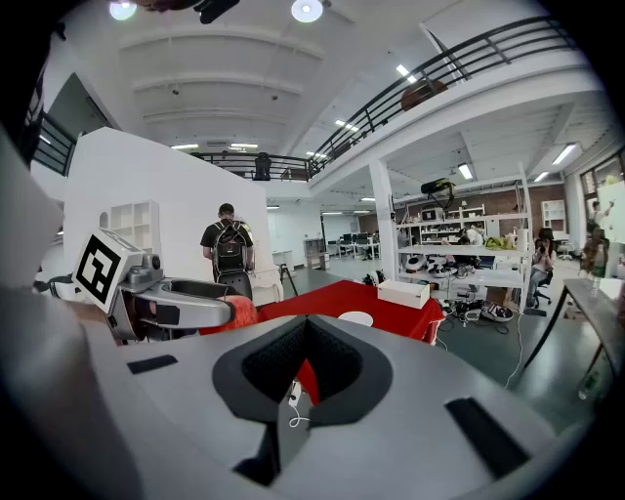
Next, the distance between the white box at (404,293) and pixel (311,253). In metres, please. No need to be exact.
5.0
Pixel (268,158) from the red cloth at (391,314), distance? In metres, please. No need to be exact.
4.9
Pixel (377,142) vs the red cloth at (391,314): is the first one nearer the camera?
no
Ranking pixel (302,192) and the white box at (404,293) by distance from the camera, which comes out farther?
pixel (302,192)
Identify whichever of pixel (185,225) and pixel (311,253) lies farther from the camera.
pixel (311,253)
